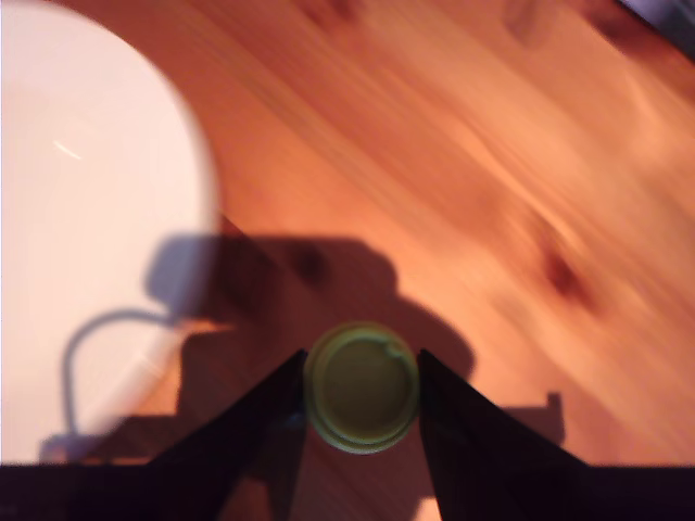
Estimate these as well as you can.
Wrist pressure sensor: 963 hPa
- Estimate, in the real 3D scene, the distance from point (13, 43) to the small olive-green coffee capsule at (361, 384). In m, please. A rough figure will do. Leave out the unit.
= 0.20
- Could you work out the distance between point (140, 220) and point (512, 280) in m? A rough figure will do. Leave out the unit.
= 0.15
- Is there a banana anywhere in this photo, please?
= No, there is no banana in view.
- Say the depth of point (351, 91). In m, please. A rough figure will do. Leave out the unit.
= 0.23
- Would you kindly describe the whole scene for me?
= Two dark gripper fingers hold a small, round, olive-green object above a wooden surface with visible grain and knots. Part of a round white item, which looks like a plate, is at the left, and the shadow of the gripper falls across both it and the wood.
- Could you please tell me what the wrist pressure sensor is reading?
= 963 hPa
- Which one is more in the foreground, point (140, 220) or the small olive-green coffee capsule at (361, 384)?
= small olive-green coffee capsule at (361, 384)
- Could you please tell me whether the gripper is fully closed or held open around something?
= The gripper is partly open, with its fingers held apart around a small round object.
